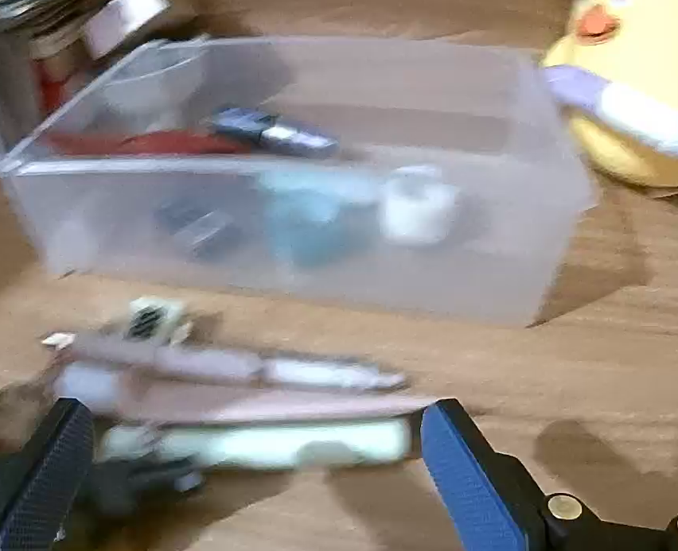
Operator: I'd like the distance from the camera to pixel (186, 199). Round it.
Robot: 19 cm
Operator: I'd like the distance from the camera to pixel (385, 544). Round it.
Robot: 15 cm
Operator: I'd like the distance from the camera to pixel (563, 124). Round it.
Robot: 20 cm
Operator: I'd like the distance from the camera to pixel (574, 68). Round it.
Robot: 25 cm
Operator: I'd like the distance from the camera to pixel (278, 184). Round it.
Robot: 18 cm
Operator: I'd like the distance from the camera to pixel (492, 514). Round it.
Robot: 8 cm
